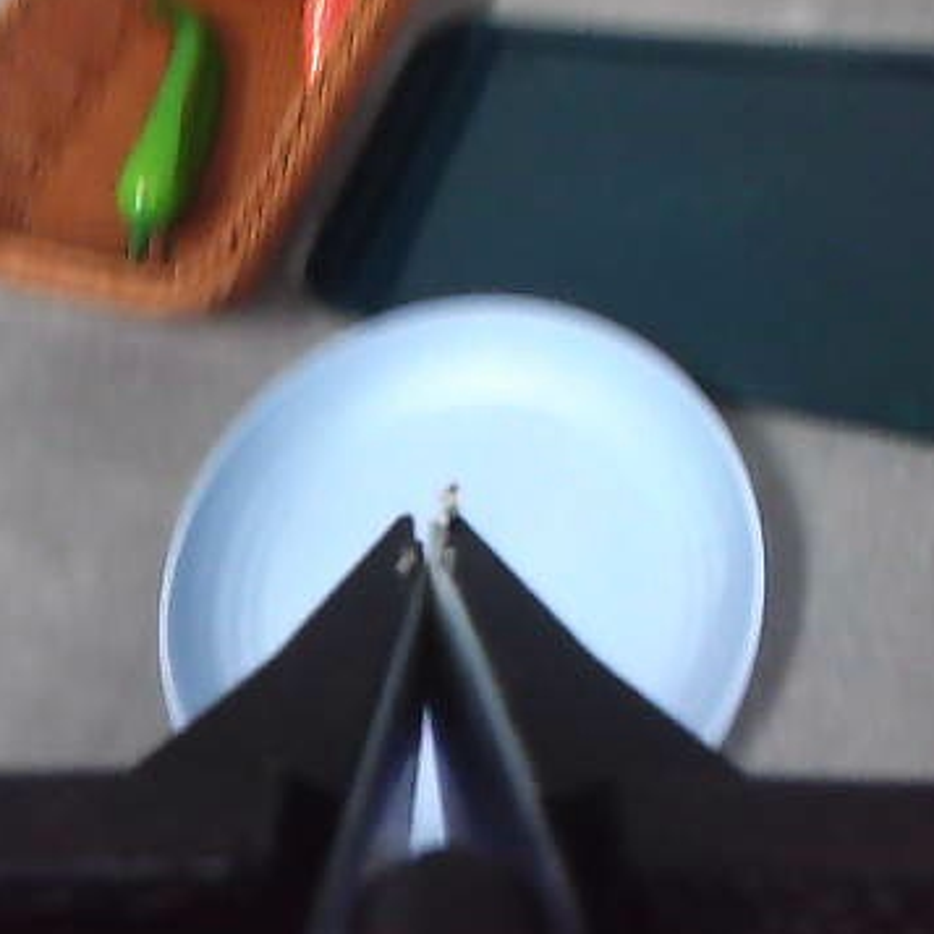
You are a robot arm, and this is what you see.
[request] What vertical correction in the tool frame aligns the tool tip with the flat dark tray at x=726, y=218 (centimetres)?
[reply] down by 5.2
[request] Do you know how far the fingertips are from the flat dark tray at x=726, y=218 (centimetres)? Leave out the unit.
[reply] 34.1
